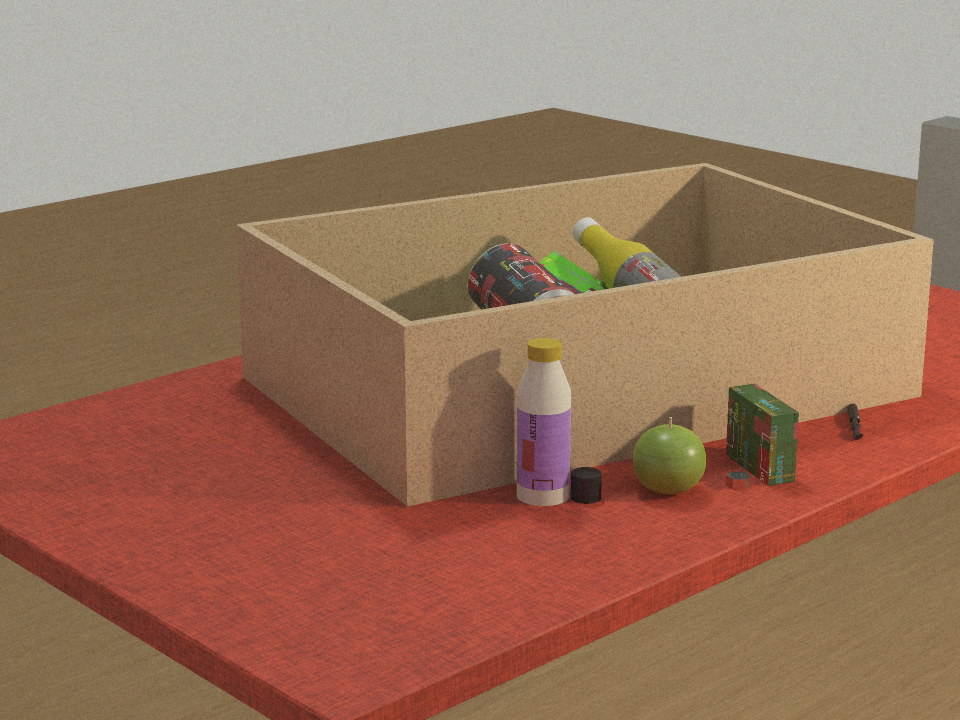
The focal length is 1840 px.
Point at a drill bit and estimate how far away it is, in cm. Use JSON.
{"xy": [854, 421], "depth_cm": 183.9}
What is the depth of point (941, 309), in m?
2.22
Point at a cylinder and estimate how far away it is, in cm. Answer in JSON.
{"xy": [586, 485], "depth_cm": 165.9}
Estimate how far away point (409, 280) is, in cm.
204.5
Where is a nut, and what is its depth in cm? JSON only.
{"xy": [738, 480], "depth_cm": 169.3}
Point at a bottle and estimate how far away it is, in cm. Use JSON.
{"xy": [543, 427], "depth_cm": 163.6}
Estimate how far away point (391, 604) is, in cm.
147.5
